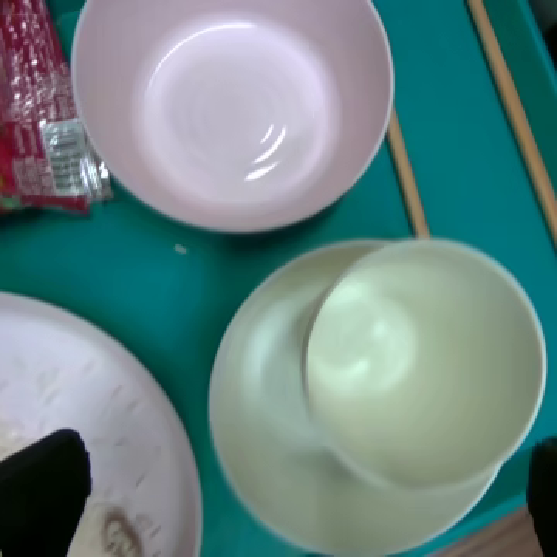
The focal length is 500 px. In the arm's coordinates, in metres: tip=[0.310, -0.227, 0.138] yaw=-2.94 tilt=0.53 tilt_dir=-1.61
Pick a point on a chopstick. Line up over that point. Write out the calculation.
Chopstick: pixel (489, 41)
Spot straight below the gripper: (272, 381)
Error right in the picture ≈ 0.107 m
Error up in the picture ≈ 0.162 m
Picture right, in the arm's axes = (cos(yaw), sin(yaw)) = (cos(-2.94), sin(-2.94)) = (-0.980, -0.200)
Picture up, in the arm's axes = (-sin(yaw), cos(yaw)) = (0.200, -0.980)
Move = error right × picture right + error up × picture up = 0.107 × (-0.980, -0.200) + 0.162 × (0.200, -0.980) = (-0.072, -0.180) m
New position = tip + move = (0.310, -0.227) + (-0.072, -0.180) = (0.238, -0.407) m
Length of the move = √((-0.072)² + (-0.180)²) = 0.194 m
Lined up before the move (within 0.02 m)? 0.194 ≥ 0.02, so no
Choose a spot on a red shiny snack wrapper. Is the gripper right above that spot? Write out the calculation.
Red shiny snack wrapper: pixel (8, 157)
Spot straight below the gripper: (272, 381)
Error right in the picture ≈ -0.107 m
Error up in the picture ≈ 0.088 m
Picture right, in the arm's axes = (cos(yaw), sin(yaw)) = (cos(-2.94), sin(-2.94)) = (-0.980, -0.200)
Picture up, in the arm's axes = (-sin(yaw), cos(yaw)) = (0.200, -0.980)
Move = error right × picture right + error up × picture up = -0.107 × (-0.980, -0.200) + 0.088 × (0.200, -0.980) = (0.122, -0.065) m
New position = tip + move = (0.310, -0.227) + (0.122, -0.065) = (0.432, -0.292) m
Length of the move = √(0.122² + (-0.065)²) = 0.138 m
Lined up (within 0.02 m)? 0.138 ≥ 0.02, so no
